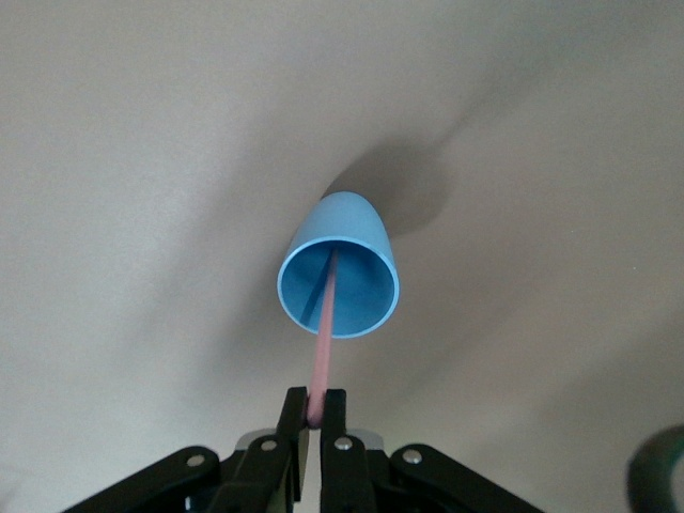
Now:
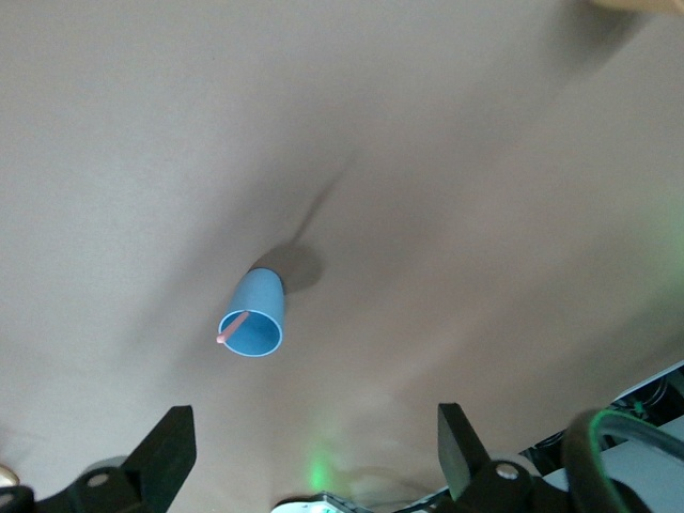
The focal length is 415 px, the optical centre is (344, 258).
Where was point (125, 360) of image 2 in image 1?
[131, 360]
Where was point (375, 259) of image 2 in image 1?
[542, 167]
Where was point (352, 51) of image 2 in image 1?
out of view
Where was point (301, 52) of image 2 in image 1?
out of view
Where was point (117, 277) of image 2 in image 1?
[109, 217]
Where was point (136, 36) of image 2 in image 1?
out of view
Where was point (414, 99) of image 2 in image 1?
out of view
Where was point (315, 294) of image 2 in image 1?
[431, 239]
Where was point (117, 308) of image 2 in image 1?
[113, 273]
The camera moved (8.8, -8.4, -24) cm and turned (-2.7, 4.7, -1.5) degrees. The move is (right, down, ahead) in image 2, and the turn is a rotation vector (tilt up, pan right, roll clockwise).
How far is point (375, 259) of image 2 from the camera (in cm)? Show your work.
In image 1: (542, 167)
Lens distortion: small
Corrected for the turn = (542, 167) rotated by (2.7, -4.7, 1.5) degrees = (506, 155)
Disparity in x = 506 − 375 = 131 px
Pixels from centre = 506 − 344 = 162 px
Depth = (focal length × move right − pixels from centre × move ahead) ÷ disparity = (415 × 8.8 − 162 × (-24)) ÷ 131 = (3652 − (-3888)) ÷ 131 = 7540 ÷ 131 = 57.6 cm
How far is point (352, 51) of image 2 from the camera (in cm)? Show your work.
In image 1: out of view, so can't triangulate
Depth by eye ≈ 42.5 cm
